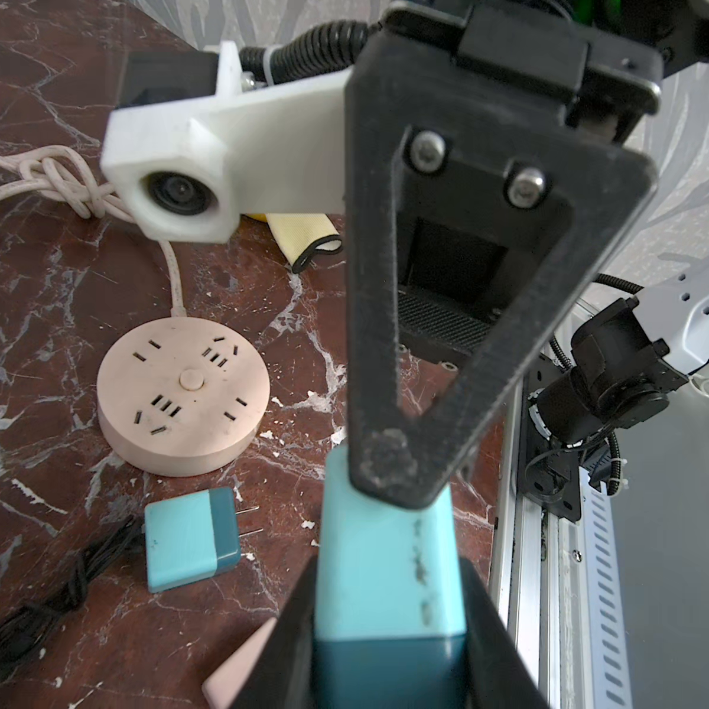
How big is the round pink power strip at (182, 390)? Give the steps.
Actual size ~ 10.4 cm
Edges: (177, 317), (190, 476)
Size in pixels = sqrt((190 - 177)**2 + (476 - 317)**2) = 160 px
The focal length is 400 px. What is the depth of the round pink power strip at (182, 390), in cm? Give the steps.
Distance = focal length * actual size / size in pixels = 400 * 10.4 / 160 = 26.0 cm
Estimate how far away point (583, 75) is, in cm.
8.4
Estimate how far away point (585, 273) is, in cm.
7.7
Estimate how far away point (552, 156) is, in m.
0.078
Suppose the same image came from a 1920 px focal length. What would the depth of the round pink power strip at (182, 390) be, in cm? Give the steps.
Distance = focal length * actual size / size in pixels = 1920 * 10.4 / 160 = 124.8 cm
